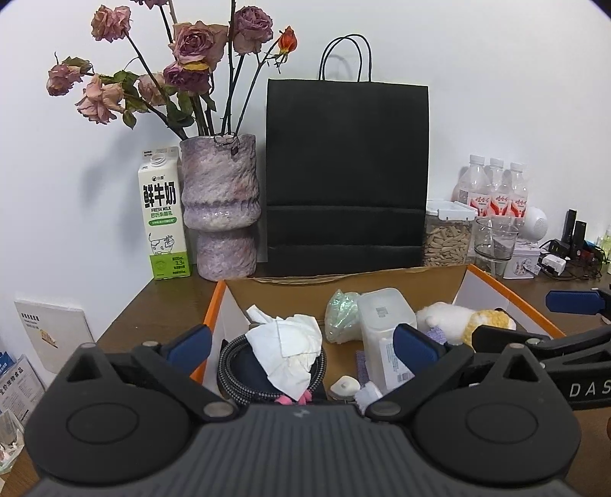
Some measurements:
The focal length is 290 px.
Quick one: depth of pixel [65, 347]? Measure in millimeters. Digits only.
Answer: 677
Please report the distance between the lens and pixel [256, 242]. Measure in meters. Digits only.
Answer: 0.503
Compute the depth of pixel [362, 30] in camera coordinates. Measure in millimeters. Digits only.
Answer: 413
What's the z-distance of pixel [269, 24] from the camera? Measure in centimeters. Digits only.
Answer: 28.0
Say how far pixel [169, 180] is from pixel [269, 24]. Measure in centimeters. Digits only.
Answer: 29.3
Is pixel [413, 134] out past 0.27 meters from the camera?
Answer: yes
